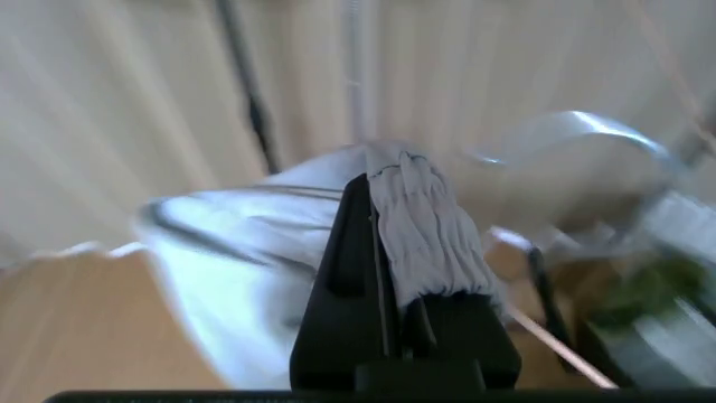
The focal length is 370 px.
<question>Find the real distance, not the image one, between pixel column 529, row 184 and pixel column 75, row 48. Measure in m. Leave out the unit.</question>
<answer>1.165</answer>
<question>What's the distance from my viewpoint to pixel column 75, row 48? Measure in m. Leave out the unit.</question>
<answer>0.727</answer>
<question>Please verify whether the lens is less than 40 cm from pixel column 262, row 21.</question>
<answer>Nope.</answer>
